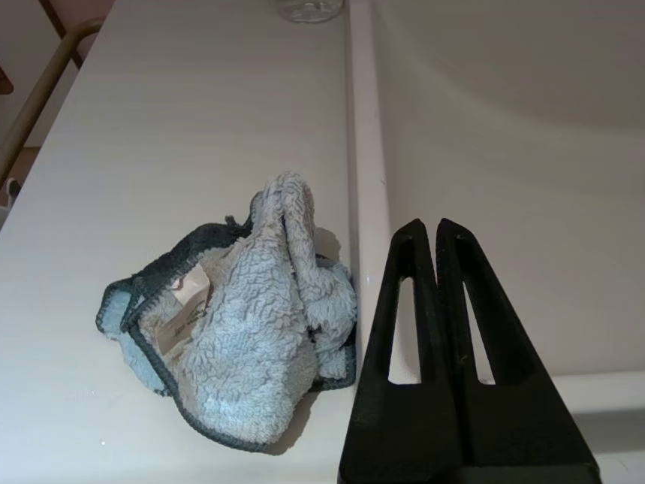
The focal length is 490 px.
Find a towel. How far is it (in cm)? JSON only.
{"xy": [228, 320], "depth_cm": 20.2}
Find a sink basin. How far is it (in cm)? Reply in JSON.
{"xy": [542, 89], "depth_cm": 44.3}
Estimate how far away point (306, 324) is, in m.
0.22
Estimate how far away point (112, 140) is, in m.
0.36
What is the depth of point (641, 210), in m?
0.38
